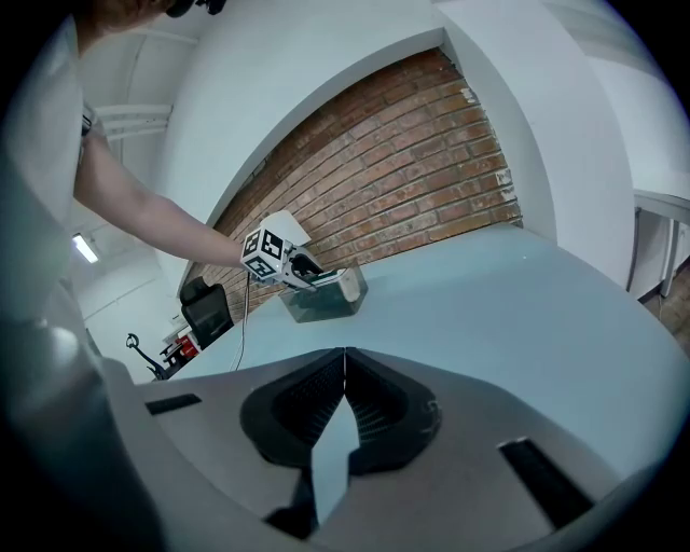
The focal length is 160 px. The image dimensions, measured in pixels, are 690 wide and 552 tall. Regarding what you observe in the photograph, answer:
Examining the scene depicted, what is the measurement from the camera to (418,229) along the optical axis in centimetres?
56.0

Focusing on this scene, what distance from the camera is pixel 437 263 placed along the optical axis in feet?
1.322

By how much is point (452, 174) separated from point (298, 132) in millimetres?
642

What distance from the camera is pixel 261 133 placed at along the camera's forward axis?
0.501m

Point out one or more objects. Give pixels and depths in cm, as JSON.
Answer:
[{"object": "container", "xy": [329, 300], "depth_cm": 36.5}]

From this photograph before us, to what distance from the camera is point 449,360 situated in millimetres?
163

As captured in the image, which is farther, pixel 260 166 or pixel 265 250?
pixel 260 166

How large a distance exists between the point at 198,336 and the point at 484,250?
187.8 cm

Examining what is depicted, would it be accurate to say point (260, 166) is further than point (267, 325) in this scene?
Yes

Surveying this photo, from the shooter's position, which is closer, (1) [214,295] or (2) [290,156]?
(2) [290,156]

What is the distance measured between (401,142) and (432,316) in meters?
0.561

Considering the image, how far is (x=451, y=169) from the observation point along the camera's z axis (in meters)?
0.430

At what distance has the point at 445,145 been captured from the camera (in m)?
0.400

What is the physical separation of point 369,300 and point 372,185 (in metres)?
0.428

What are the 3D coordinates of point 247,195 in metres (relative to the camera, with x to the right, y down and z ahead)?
(-0.577, -0.458, 0.823)

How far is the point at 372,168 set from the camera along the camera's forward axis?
0.534m

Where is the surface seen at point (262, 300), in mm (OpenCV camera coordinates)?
(-650, 210, 1189)

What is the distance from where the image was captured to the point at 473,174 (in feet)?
1.322
